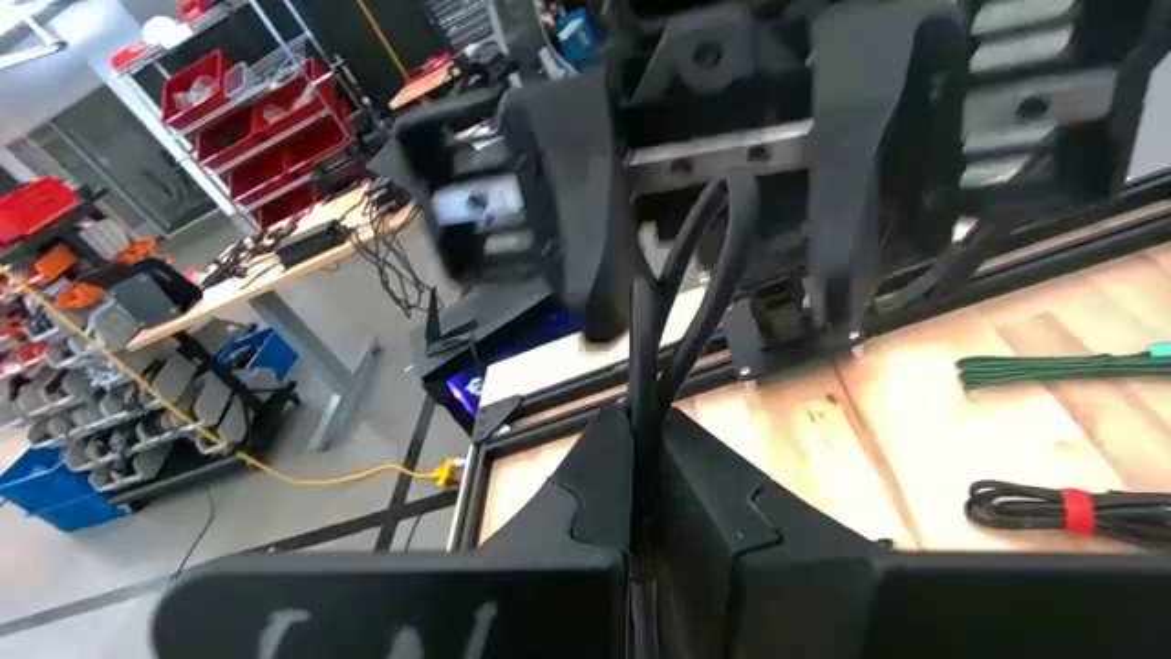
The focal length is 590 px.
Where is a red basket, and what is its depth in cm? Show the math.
Position in the image: (213, 64)
Edges: (163, 112), (226, 72)
Size in the image = √((226 - 163)² + (112 - 72)²) = 75 px
Actual size ≈ 55.7 cm
Depth = focal length × actual size / size in the image = 590 × 55.7 / 75 = 438.2 cm
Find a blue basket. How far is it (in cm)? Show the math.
Position in the image: (50, 491)
Edges: (16, 459), (83, 526)
Size in the image = √((83 - 16)² + (526 - 459)²) = 95 px
Actual size ≈ 47.2 cm
Depth = focal length × actual size / size in the image = 590 × 47.2 / 95 = 293.1 cm
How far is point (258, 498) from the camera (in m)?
2.597
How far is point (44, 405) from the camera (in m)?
2.568
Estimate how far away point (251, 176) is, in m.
4.377
